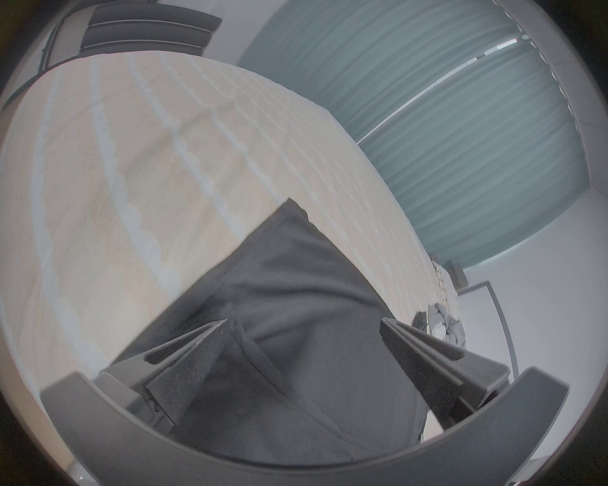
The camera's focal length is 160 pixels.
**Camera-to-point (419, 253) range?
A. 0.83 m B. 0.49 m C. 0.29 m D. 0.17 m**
A

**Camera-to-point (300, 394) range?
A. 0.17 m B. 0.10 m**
B

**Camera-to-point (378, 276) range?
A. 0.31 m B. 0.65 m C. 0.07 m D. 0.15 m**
A

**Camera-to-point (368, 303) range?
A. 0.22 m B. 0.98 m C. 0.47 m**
A

